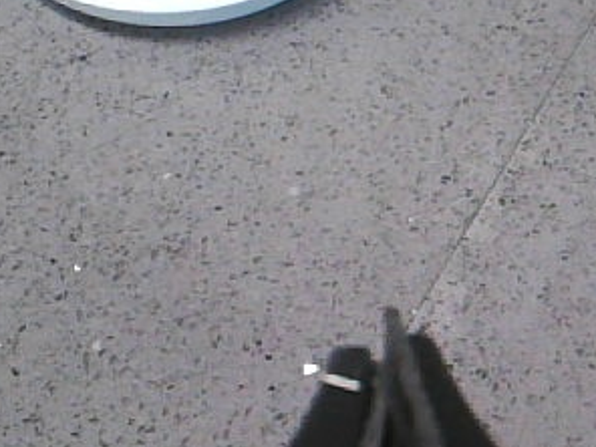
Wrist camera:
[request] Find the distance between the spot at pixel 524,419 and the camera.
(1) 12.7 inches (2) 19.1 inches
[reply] 1
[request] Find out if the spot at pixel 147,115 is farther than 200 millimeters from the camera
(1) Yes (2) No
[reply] 1
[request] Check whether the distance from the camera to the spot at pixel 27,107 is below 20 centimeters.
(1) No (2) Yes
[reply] 1
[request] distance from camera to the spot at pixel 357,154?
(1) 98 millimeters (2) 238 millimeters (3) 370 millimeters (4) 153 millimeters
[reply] 3
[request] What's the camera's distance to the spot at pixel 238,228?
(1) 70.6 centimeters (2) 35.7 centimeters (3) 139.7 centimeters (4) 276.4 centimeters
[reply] 2
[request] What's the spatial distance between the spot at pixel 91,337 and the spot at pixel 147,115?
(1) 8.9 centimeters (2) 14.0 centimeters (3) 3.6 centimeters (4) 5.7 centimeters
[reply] 1
